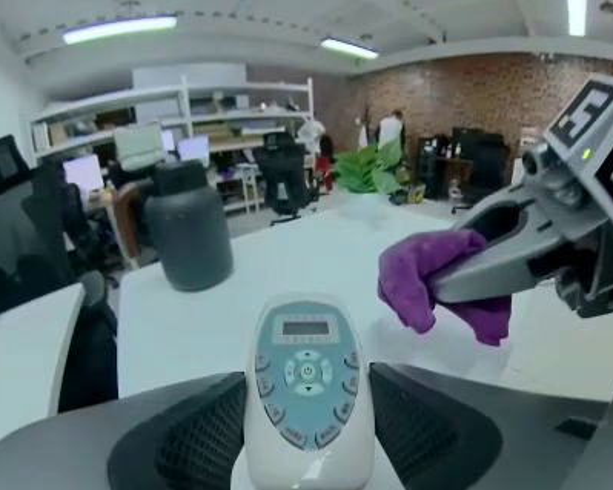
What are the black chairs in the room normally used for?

sitting on

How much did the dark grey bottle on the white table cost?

I can't tell the bottle's price from this photo.

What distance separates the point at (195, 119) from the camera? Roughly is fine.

2.6 m.

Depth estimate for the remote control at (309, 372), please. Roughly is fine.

Close to 0.1 m.

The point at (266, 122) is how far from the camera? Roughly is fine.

Depth: 3.4 m.

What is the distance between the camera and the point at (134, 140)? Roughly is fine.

Depth: 1.2 m.

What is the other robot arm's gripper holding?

a purple cloth

